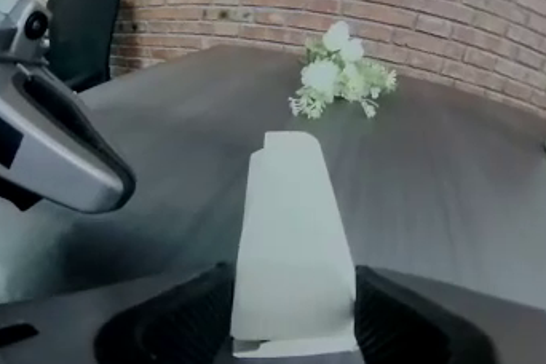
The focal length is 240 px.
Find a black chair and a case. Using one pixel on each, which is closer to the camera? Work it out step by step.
Black chair: pixel (83, 2), depth: about 72.7 cm
Case: pixel (289, 227), depth: about 12.1 cm
Depths: 12.1 < 72.7
Answer: case
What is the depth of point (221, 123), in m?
0.29
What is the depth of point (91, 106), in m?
0.31
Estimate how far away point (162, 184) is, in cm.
19.6
